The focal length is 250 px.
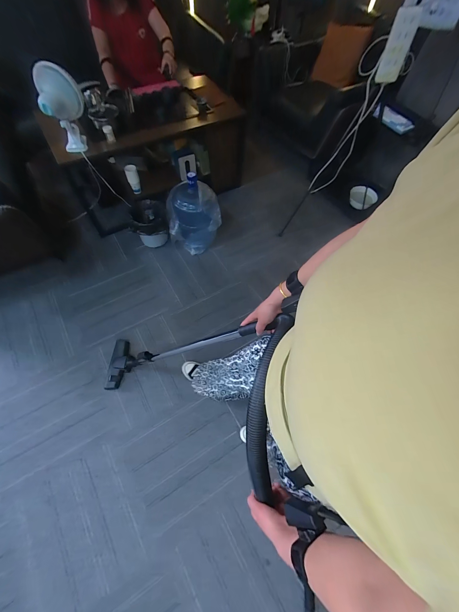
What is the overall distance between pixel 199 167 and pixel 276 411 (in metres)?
1.920

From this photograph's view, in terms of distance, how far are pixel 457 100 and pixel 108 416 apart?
2676 millimetres

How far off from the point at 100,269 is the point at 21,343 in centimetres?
65.1

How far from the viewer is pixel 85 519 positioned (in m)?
1.072

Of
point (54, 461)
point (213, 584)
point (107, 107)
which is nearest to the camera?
point (213, 584)

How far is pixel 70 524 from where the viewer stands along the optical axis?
3.481 ft

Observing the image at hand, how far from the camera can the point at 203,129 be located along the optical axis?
1.664 metres

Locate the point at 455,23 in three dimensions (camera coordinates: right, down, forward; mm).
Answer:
(1199, -1499, 1314)

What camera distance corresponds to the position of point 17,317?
145.4cm

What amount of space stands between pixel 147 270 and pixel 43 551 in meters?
1.398

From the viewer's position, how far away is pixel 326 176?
1.645 m

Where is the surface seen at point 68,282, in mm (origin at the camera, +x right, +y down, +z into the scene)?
(-1078, -161, 1658)

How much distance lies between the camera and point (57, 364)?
4.418ft

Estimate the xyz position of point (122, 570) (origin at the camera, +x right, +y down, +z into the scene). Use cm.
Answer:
(-43.4, 107.7, 100.8)

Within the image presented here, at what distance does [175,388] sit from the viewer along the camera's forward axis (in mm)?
1328

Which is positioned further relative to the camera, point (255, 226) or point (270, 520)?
point (255, 226)

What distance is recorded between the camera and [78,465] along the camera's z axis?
1.146 meters

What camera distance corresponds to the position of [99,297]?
5.015 ft

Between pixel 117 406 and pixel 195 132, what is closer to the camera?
pixel 117 406

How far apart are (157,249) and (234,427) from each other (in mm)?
1215

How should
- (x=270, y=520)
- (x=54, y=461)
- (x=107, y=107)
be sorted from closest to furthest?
(x=270, y=520) < (x=54, y=461) < (x=107, y=107)

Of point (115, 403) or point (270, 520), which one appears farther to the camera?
point (115, 403)

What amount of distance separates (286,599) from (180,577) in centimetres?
43.6
